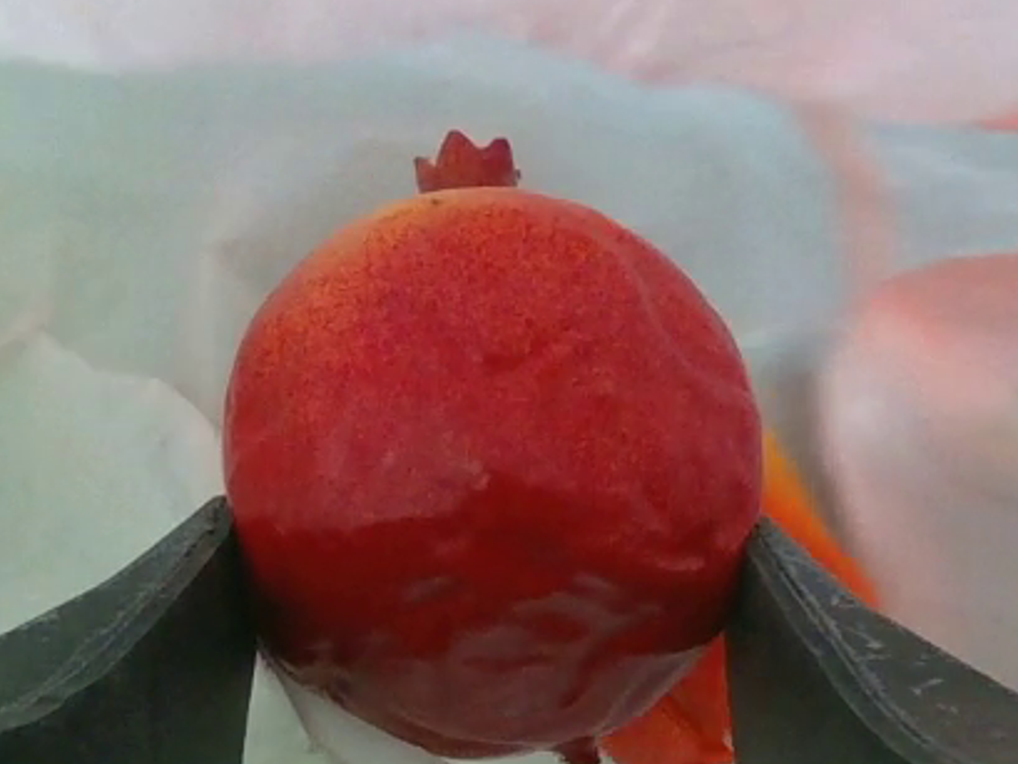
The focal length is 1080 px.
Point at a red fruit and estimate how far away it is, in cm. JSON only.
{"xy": [496, 459], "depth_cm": 11.2}
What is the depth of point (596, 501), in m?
0.113
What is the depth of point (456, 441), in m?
0.112
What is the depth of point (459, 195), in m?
0.128
